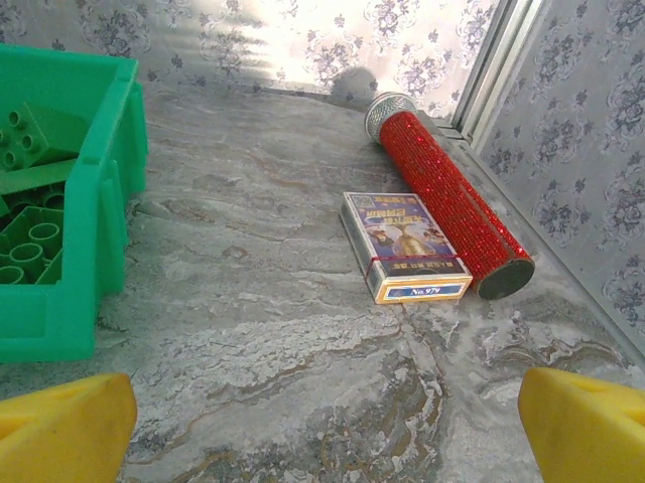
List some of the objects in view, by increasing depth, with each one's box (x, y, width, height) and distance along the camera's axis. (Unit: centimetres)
1. green plastic bin: [0, 44, 148, 318], 17.9 cm
2. green toy brick: [0, 206, 63, 79], 18.8 cm
3. green toy brick: [0, 159, 77, 37], 20.3 cm
4. green toy brick: [0, 103, 89, 68], 21.3 cm
5. green toy brick: [4, 182, 62, 36], 21.6 cm
6. red glitter microphone: [365, 93, 170, 207], 22.7 cm
7. playing card box: [341, 192, 131, 112], 24.1 cm

